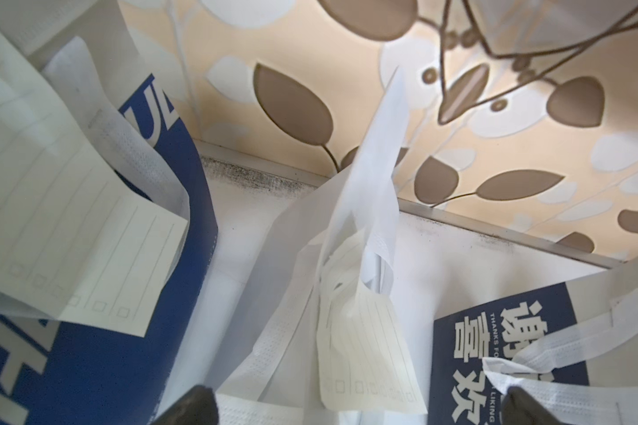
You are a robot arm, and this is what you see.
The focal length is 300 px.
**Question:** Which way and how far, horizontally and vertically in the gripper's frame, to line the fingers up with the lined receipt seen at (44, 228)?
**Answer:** Left by 12.8 cm, up by 3.5 cm.

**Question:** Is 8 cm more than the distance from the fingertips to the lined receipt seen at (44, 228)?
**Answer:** No.

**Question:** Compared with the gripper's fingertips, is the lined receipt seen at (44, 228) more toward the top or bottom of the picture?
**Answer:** Top.

